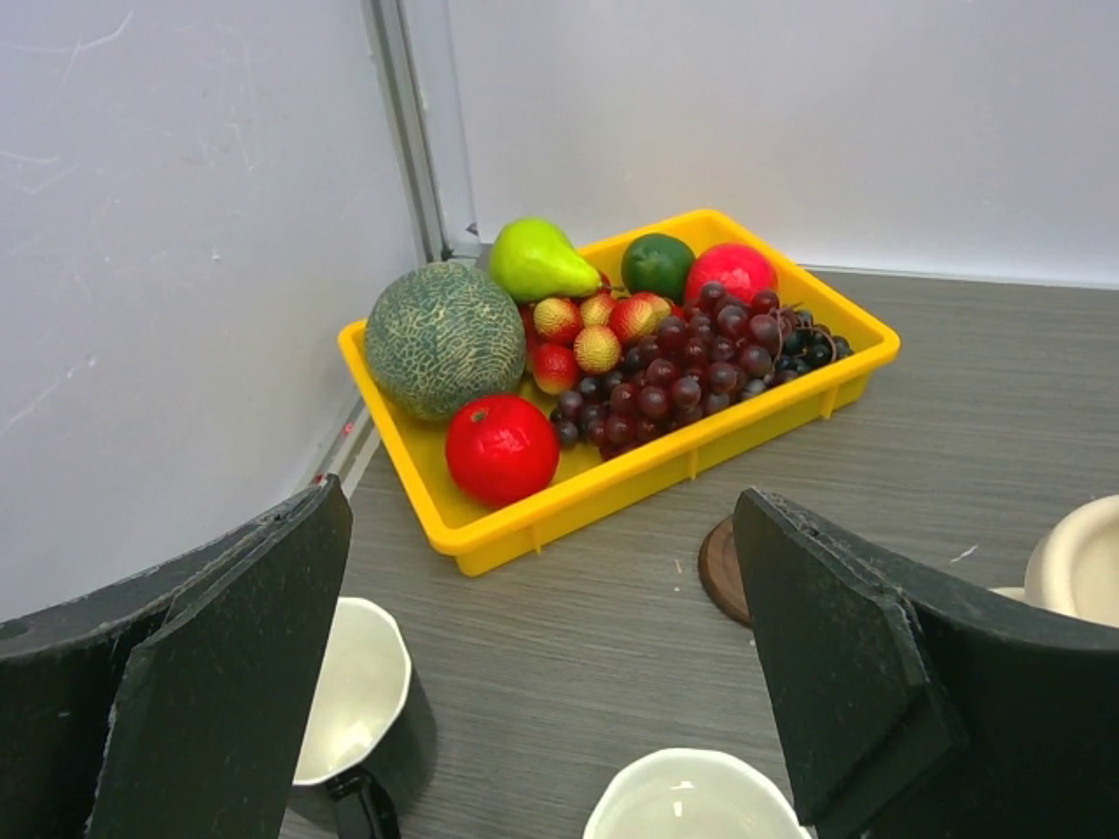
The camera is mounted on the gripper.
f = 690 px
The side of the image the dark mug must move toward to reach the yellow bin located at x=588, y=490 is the right.
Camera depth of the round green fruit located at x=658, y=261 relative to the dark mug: farther.
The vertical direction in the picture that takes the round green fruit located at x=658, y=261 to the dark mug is down.
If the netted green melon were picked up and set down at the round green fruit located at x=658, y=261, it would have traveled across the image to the right.
